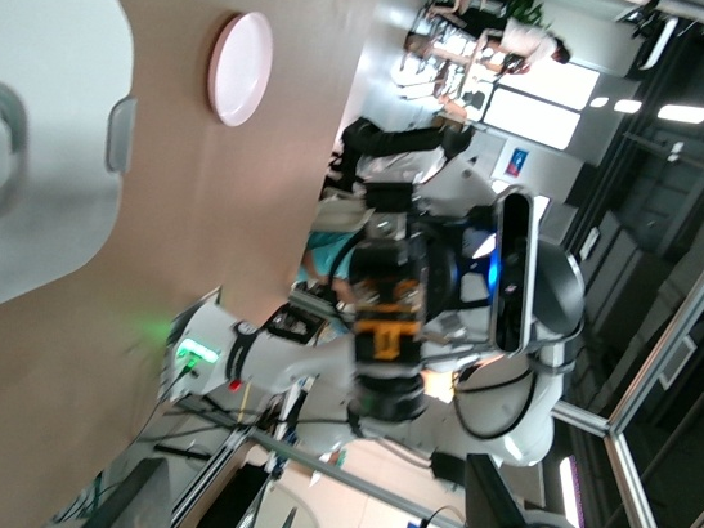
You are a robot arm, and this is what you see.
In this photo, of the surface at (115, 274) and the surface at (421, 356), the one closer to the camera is the surface at (421, 356).
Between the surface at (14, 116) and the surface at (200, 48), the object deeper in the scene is the surface at (200, 48).
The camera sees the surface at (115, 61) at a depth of 38 cm.
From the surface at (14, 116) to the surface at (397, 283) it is 28 cm.
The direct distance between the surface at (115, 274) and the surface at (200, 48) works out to 35 cm.
